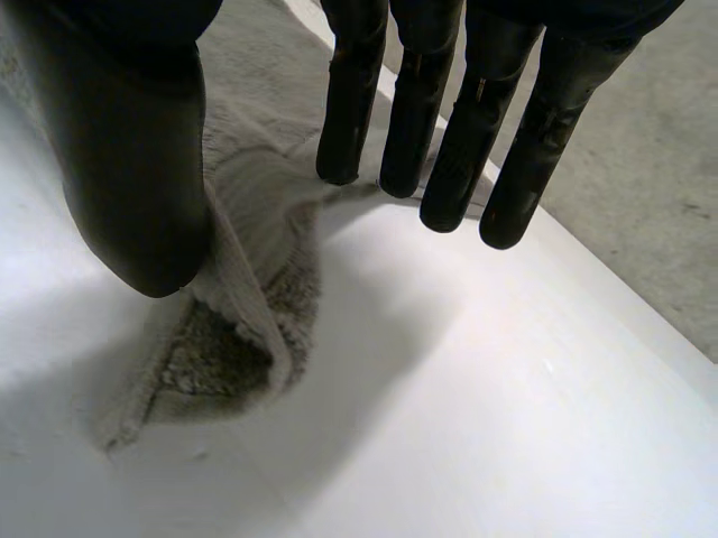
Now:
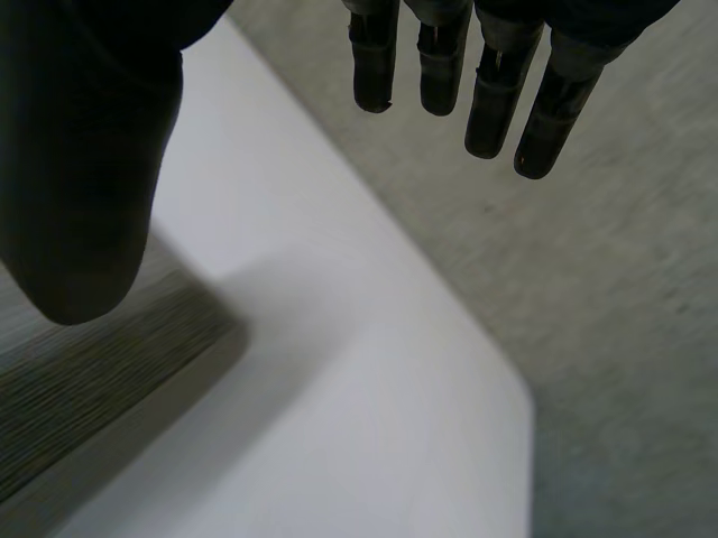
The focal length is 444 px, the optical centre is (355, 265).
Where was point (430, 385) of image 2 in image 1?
[692, 405]
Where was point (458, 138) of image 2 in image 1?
[644, 135]
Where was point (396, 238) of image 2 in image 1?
[581, 250]
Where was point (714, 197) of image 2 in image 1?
out of view
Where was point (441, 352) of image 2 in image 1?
[680, 369]
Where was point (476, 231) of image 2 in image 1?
[676, 234]
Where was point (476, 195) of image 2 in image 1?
[673, 194]
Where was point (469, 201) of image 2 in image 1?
[664, 201]
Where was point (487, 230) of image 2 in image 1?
[691, 231]
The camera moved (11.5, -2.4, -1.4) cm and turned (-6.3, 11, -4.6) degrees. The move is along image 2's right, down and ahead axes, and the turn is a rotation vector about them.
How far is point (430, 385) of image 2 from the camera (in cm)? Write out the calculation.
In image 1: (692, 405)
Lens distortion: small
Without the rotation = (692, 405) rotated by (6.3, -11, 4.6) degrees = (558, 360)
Parallax in x = 558 - 430 = 128 px
Pixels from centre = 558 - 355 = 203 px
Depth = (focal length × move right - pixels from centre × move ahead) / parallax = (444 × 11.5 - 203 × (-1.4)) / 128 = (5106 - (-284.2)) / 128 = 5390.2 / 128 = 42.1 cm
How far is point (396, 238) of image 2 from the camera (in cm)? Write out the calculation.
In image 1: (581, 250)
Lens distortion: small
Without the rotation = (581, 250) rotated by (6.3, -11, 4.6) degrees = (486, 217)
Parallax in x = 486 - 396 = 90 px
Pixels from centre = 486 - 355 = 131 px
Depth = (focal length × move right - pixels from centre × move ahead) / parallax = (444 × 11.5 - 131 × (-1.4)) / 90 = (5106 - (-183.4)) / 90 = 5289.4 / 90 = 58.8 cm
